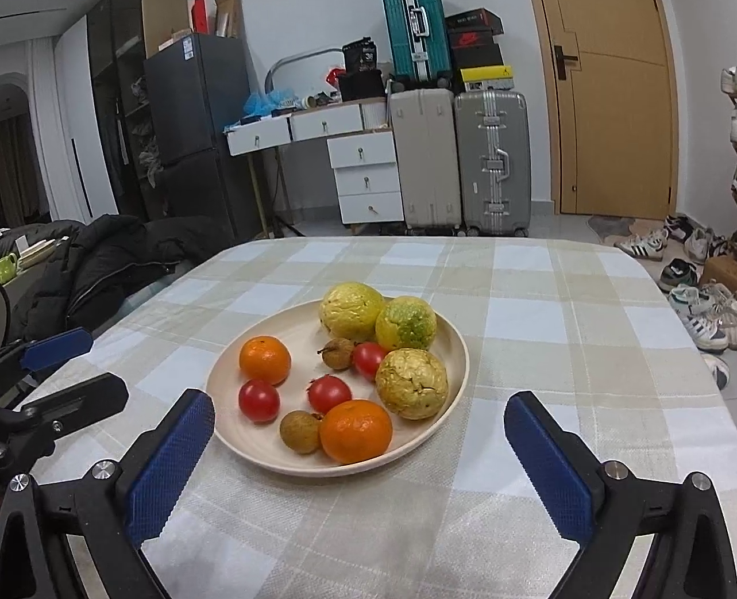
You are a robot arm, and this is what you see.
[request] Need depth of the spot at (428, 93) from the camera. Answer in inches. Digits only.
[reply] 57.4
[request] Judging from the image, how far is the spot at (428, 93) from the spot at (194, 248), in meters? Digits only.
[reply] 1.275
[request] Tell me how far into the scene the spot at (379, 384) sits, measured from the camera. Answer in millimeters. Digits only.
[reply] 216
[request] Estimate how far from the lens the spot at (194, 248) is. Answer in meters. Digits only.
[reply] 0.872
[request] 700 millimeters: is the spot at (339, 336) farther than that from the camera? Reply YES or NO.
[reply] NO
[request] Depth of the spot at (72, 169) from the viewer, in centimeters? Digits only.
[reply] 226.6
